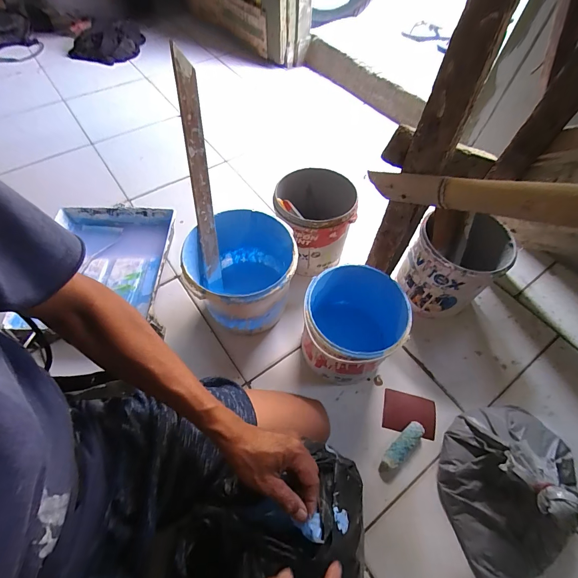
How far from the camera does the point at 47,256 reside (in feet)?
0.84

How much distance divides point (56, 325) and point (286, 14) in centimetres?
121.9

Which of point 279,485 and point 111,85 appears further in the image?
point 111,85

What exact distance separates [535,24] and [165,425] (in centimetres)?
97.9

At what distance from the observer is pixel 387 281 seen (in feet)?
1.91

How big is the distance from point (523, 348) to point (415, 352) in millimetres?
227

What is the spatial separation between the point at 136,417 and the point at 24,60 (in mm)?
1492

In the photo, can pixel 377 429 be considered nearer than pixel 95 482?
No

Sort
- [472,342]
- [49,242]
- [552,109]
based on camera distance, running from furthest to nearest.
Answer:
[472,342], [552,109], [49,242]

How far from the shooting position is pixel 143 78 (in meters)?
1.12

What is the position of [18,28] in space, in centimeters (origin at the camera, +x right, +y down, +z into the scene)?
(-100.0, -96.3, 116.2)

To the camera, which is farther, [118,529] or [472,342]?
[472,342]

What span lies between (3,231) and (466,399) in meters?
0.76

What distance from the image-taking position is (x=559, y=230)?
0.65m

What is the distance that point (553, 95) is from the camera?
532 millimetres

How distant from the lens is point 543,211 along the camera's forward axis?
0.33m

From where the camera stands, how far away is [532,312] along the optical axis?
0.73 metres

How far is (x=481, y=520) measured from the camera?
0.51 meters

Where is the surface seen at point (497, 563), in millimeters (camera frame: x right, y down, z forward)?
(320, 421, 483)

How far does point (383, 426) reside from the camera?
0.61 metres

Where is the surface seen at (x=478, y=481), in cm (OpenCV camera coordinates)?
(31.1, 31.7, 51.7)

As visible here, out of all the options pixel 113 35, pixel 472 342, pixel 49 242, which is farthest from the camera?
pixel 113 35

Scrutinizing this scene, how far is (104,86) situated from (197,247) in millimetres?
1000
